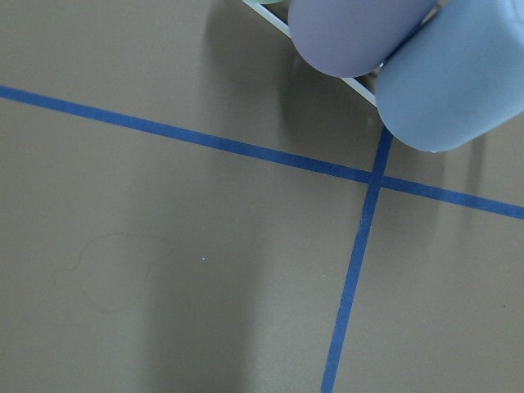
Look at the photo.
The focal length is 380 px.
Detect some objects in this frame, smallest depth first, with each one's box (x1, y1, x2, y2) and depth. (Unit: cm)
1. light blue cup: [376, 0, 524, 152]; 18.5 cm
2. white rack: [243, 0, 376, 106]; 31.4 cm

